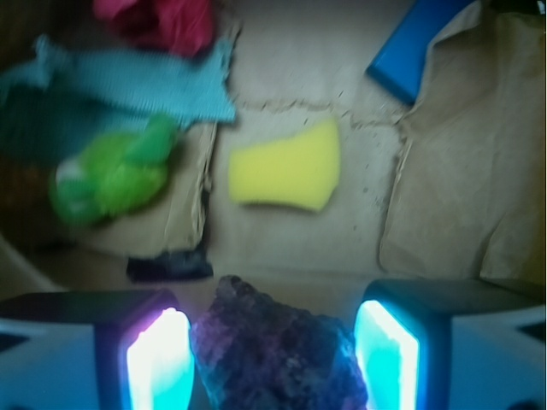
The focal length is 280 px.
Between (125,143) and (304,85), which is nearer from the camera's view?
(125,143)

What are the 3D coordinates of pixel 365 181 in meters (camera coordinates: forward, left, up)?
(0.162, -0.061, 0.015)

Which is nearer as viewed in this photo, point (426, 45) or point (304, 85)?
point (426, 45)

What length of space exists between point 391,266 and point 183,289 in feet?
0.404

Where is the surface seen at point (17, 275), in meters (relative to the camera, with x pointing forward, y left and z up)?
(0.164, 0.153, -0.042)

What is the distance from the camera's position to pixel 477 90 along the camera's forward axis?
0.460 feet

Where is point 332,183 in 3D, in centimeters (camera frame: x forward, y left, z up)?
(13.7, -3.5, 1.2)

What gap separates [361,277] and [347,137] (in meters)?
0.083

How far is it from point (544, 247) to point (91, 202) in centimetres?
22.9

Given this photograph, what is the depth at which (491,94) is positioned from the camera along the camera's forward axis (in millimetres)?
141

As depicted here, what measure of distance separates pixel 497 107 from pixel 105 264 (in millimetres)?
240

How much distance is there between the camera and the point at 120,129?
15.6 centimetres

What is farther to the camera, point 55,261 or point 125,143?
point 55,261

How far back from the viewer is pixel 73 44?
0.156 metres

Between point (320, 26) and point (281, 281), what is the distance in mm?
148

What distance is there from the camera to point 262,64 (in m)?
0.158

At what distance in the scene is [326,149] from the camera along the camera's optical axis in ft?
0.441

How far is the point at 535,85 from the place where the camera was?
12.6 centimetres

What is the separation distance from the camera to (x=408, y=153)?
152 millimetres

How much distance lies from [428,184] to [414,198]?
11mm

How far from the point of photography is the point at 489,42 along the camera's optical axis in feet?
0.442
